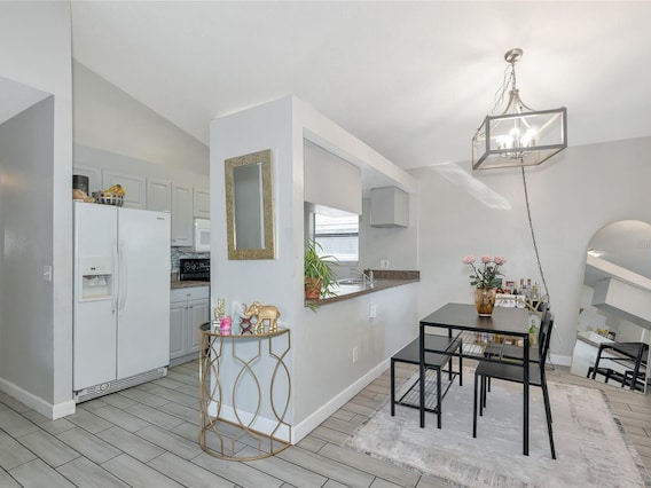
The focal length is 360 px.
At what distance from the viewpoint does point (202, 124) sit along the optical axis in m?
4.60

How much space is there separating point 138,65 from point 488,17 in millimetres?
3344

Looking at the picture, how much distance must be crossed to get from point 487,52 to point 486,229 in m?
2.28

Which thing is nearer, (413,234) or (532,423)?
(532,423)

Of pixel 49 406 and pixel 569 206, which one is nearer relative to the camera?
pixel 49 406

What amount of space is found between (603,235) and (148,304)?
187 inches

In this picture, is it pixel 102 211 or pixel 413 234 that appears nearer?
pixel 102 211

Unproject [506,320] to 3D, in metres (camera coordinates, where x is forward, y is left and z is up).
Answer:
(2.75, -1.36, -0.58)

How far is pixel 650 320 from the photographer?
3.51m

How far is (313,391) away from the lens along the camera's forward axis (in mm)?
2592

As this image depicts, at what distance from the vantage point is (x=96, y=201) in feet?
10.4

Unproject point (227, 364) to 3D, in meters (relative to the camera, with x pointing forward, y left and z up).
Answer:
(2.65, 0.74, -0.91)

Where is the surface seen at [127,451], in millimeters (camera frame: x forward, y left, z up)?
(2226, 1265, -1328)

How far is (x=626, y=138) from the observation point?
3.87m

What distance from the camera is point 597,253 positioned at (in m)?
3.91

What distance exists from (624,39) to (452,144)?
1831 millimetres

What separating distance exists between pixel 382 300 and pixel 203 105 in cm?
306

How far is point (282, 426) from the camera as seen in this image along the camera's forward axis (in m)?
2.38

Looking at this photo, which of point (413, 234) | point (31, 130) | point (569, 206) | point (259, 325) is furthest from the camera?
point (413, 234)

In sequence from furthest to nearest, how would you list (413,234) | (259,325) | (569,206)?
1. (413,234)
2. (569,206)
3. (259,325)

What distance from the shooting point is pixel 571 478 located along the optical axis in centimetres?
204

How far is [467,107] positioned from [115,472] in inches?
163

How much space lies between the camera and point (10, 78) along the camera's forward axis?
8.27 ft
